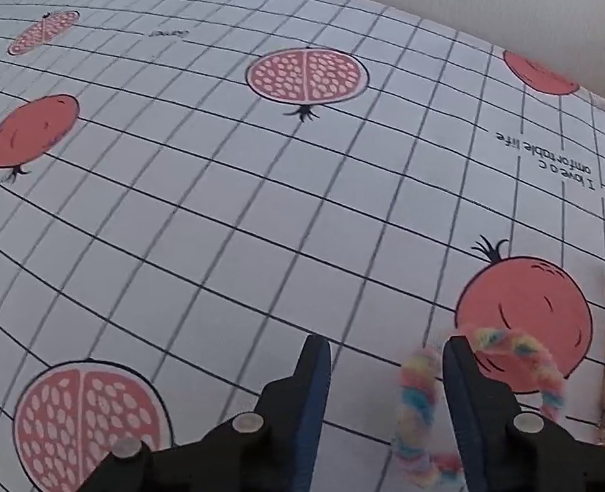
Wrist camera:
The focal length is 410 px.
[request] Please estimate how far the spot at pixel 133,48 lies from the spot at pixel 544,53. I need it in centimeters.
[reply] Around 33.8 cm
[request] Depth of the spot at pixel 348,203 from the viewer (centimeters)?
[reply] Around 17.6 cm
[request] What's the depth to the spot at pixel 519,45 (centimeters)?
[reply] Around 29.4 cm
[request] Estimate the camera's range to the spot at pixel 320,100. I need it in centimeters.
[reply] Around 21.0 cm
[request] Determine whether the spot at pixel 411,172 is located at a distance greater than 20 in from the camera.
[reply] No
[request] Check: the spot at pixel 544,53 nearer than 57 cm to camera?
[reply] Yes
